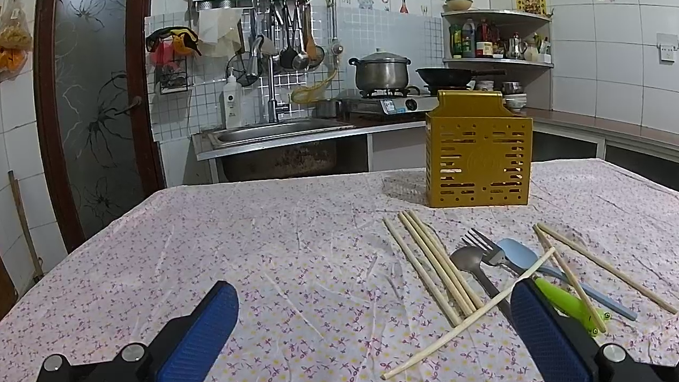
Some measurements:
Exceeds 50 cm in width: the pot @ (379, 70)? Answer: nope
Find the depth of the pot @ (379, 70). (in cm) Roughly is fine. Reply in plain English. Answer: The pot @ (379, 70) is at a depth of 140 cm.
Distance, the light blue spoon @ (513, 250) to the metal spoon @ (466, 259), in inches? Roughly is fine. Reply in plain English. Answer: Taking depth into account, the light blue spoon @ (513, 250) and the metal spoon @ (466, 259) are 2 in apart.
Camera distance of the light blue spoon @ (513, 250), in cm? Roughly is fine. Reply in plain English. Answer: The camera sees the light blue spoon @ (513, 250) at a depth of 33 cm.
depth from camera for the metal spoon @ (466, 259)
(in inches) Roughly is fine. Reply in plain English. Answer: The z-distance from the camera to the metal spoon @ (466, 259) is 13 in.
